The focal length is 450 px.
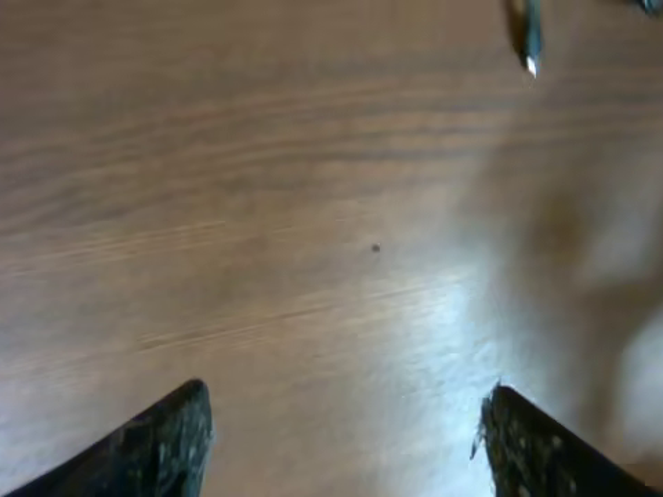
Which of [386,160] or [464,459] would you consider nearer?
[386,160]

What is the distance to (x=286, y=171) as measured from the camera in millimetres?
204

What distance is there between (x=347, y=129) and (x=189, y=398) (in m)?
0.15

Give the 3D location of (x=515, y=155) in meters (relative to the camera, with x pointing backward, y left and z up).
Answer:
(-0.228, -0.096, 0.049)

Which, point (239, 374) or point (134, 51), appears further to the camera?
point (239, 374)

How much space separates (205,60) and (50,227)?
0.304ft

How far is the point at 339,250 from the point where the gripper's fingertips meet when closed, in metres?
0.13

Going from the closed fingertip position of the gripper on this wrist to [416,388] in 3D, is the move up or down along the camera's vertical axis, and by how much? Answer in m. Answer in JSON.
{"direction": "down", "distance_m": 0.046}

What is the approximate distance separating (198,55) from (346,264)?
0.368 ft

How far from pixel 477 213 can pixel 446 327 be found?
0.07 meters

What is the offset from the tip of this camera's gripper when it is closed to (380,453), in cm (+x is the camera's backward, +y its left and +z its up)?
(-16.3, -2.4, -8.5)

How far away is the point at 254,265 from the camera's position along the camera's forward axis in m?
0.21

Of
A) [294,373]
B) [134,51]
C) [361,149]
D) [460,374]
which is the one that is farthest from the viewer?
[460,374]

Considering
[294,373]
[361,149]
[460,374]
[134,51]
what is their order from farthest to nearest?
[460,374], [294,373], [361,149], [134,51]

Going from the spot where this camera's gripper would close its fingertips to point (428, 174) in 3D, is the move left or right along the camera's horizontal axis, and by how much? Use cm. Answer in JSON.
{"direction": "right", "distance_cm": 4.3}

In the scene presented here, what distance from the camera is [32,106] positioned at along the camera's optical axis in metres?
0.18

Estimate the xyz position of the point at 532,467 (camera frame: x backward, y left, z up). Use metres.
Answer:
(-0.073, -0.034, -0.037)

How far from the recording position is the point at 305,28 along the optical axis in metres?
0.19

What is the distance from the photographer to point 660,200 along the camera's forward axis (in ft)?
0.85

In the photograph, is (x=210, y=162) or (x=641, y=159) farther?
(x=641, y=159)

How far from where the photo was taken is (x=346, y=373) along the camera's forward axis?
23.9cm

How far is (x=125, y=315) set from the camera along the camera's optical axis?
8.05 inches

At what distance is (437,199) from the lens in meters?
0.23

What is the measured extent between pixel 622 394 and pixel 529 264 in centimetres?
13.5

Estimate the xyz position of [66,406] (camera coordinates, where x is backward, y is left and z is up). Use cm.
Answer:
(-20.9, 12.0, -7.2)

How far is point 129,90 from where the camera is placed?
18.2 cm

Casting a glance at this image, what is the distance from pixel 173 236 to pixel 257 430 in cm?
11.0
